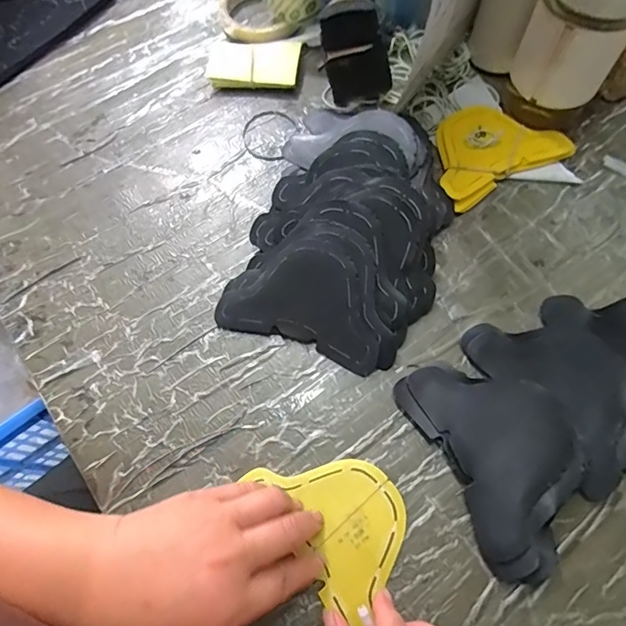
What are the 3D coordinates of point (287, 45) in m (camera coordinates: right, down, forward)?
(-0.027, -0.281, 0.491)

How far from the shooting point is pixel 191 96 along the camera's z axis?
0.49 m

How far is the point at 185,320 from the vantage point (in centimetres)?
39.0

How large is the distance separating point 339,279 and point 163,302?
15.2cm

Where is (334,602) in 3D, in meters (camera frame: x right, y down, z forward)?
(0.014, 0.187, 0.302)

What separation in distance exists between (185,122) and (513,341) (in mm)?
377

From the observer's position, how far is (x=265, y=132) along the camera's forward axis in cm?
47.0

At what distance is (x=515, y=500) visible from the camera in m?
0.32

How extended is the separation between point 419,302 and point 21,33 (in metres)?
0.53

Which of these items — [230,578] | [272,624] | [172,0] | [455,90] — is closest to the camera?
[230,578]

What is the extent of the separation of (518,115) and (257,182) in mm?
272

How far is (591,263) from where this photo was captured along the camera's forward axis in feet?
1.32

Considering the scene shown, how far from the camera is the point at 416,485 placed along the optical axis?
33.4 cm

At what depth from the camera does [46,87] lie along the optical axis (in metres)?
0.50

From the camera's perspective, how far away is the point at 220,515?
0.883ft

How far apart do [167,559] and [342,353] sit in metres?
0.18

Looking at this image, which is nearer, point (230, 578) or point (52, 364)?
point (230, 578)

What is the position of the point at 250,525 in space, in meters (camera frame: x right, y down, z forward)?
(-0.036, 0.123, 0.269)

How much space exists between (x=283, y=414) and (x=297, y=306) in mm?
86

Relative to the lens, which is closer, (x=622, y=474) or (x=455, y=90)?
(x=622, y=474)

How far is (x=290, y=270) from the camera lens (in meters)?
0.38

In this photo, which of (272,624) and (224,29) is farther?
(224,29)

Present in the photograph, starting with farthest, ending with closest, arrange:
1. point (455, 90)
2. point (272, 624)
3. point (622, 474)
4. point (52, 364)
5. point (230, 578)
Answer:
point (455, 90) → point (52, 364) → point (622, 474) → point (272, 624) → point (230, 578)
